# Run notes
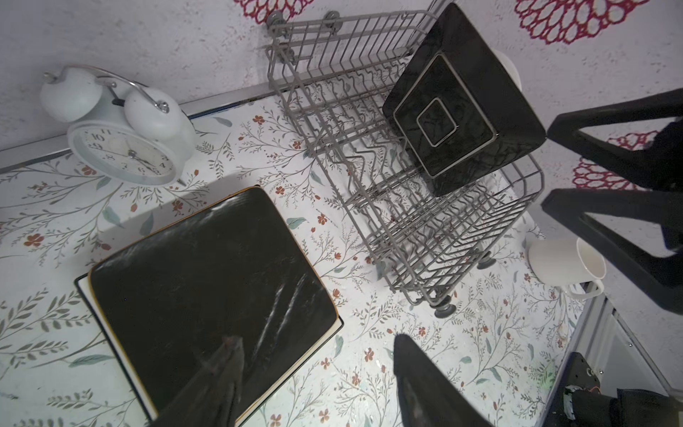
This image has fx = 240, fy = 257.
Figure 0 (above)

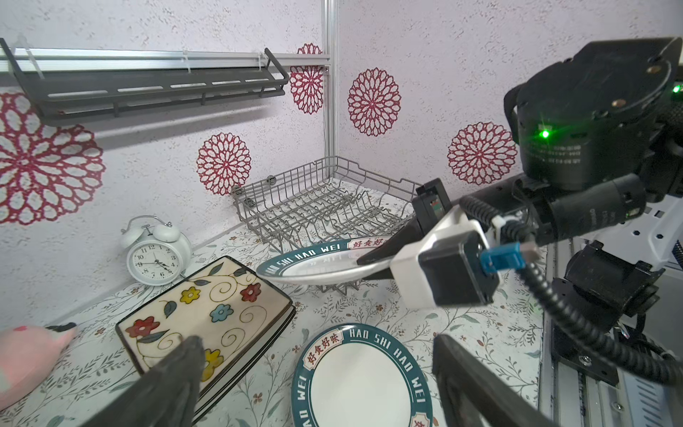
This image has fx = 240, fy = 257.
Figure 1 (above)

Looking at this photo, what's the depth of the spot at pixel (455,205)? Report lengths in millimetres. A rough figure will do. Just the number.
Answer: 204
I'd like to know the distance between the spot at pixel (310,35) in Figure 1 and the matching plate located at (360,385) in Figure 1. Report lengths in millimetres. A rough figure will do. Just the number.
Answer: 923
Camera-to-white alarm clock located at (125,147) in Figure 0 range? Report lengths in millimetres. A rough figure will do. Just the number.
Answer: 244
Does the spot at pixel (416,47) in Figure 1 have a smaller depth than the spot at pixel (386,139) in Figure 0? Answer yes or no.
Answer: no
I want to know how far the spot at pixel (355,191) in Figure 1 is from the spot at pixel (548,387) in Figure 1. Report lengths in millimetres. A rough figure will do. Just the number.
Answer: 665
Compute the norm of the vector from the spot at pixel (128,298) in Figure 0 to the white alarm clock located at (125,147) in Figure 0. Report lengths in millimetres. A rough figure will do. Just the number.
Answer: 153
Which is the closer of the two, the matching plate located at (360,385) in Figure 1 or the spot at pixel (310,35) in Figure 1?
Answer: matching plate located at (360,385) in Figure 1
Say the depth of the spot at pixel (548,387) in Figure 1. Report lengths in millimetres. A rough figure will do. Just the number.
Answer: 375
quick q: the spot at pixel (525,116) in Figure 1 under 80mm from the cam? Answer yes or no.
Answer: no
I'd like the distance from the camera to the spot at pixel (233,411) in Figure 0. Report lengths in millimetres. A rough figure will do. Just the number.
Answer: 78
